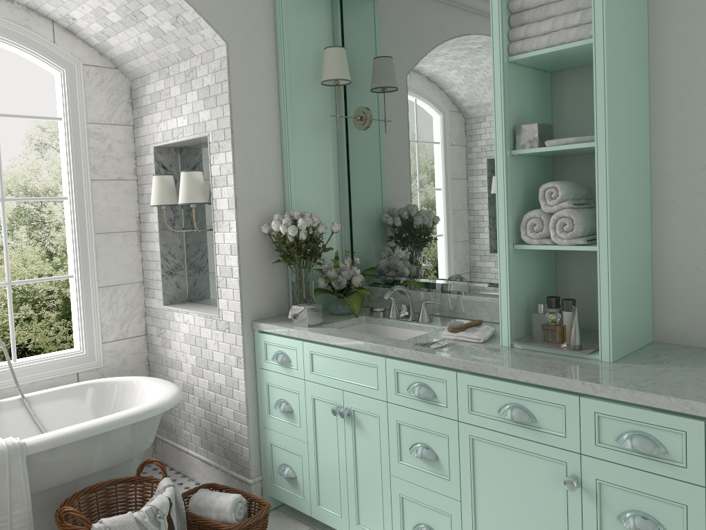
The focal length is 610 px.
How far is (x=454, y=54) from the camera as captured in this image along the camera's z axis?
3.32 m

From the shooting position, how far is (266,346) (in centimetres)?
353

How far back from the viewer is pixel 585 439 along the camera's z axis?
7.18 ft

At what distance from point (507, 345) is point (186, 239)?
2476 millimetres

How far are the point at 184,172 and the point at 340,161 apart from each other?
0.99 meters

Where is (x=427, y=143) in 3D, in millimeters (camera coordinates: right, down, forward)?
(428, -549, 3493)

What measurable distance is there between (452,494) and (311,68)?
2573mm

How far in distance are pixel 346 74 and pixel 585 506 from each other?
101 inches

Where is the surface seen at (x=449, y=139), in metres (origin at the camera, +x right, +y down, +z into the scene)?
(0.54, -0.55, 3.38)

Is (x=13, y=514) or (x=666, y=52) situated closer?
(x=666, y=52)

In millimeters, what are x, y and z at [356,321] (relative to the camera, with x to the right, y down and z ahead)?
(22, 483, 3574)

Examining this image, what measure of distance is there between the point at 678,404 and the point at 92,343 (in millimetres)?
3566

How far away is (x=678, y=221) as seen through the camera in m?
2.59

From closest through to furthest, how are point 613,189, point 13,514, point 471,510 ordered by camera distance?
point 613,189
point 471,510
point 13,514

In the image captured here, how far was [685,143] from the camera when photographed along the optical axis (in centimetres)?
255

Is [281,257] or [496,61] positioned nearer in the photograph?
[496,61]

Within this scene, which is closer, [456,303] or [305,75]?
[456,303]

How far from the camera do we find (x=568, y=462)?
224 cm

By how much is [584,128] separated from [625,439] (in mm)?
1434

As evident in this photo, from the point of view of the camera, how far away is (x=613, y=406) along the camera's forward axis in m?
2.11

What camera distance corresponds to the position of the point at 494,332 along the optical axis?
2.95 metres

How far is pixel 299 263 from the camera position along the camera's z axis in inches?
138

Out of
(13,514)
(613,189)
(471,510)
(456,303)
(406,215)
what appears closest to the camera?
(613,189)
